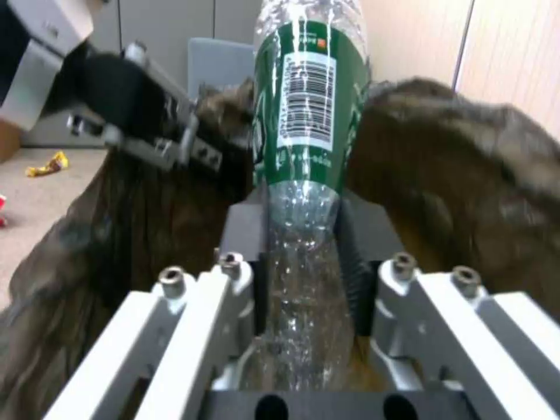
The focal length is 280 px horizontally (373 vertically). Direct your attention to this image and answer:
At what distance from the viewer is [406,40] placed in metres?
1.170

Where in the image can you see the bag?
(466, 146)

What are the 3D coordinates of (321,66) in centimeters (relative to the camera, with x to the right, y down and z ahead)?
(1.7, -4.8, 12.4)

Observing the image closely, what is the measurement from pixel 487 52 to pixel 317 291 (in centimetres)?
108.1

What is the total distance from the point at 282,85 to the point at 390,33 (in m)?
1.331

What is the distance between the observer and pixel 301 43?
0.413 ft

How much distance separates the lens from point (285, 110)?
123mm

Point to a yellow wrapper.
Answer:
(50, 165)

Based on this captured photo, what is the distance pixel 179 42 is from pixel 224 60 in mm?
275

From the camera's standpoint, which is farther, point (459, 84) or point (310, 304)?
point (459, 84)

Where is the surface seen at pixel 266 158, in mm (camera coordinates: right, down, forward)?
(-7, -18, 126)

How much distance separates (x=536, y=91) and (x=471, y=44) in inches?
9.38

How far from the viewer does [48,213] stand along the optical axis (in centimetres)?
105.7

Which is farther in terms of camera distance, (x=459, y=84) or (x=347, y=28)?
(x=459, y=84)

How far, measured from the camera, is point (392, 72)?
48.88 inches

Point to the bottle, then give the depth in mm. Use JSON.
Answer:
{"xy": [303, 117], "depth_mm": 121}

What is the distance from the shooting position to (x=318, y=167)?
0.117 meters

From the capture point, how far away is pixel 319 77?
4.87 inches

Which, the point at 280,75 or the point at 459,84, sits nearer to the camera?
the point at 280,75

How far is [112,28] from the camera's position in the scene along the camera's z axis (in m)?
1.521
